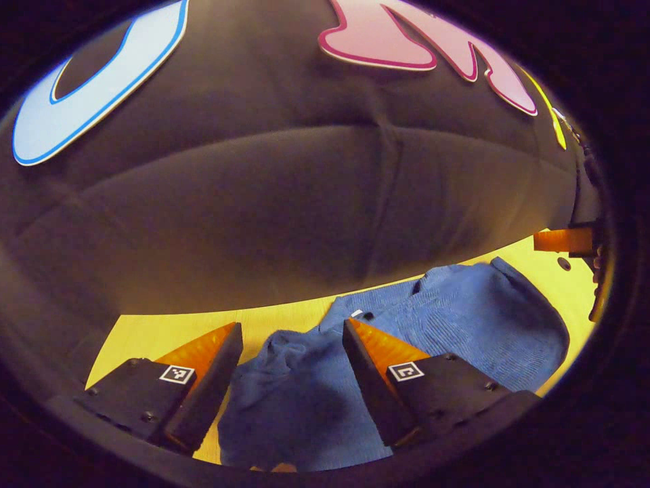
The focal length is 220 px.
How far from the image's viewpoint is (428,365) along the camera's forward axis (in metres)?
0.08

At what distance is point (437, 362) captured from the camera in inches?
3.21

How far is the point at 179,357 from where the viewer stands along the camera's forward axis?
0.269 ft

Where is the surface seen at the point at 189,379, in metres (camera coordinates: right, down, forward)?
(-0.055, 0.067, 0.062)

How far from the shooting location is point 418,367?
0.08 meters

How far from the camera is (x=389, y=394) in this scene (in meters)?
0.07

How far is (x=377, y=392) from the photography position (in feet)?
0.26

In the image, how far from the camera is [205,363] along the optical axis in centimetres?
8.3

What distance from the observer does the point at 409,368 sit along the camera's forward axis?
0.08 meters

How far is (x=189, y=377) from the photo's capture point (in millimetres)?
63
